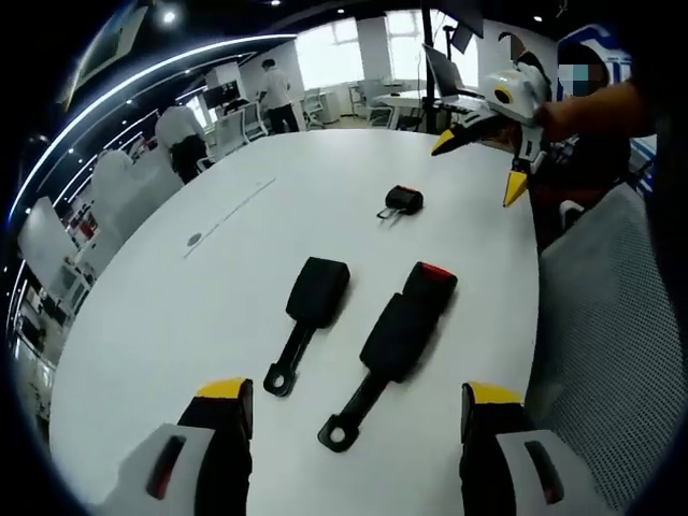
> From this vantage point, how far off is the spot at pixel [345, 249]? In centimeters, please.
Approx. 31 cm.
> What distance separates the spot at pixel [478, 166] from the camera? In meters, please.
Approx. 0.44 m.
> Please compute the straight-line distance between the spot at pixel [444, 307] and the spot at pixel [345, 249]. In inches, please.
Approx. 6 in.
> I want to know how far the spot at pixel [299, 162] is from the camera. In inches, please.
Approx. 21 in.
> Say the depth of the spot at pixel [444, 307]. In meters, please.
Approx. 0.23 m.
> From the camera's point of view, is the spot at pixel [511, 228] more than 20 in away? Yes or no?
No.
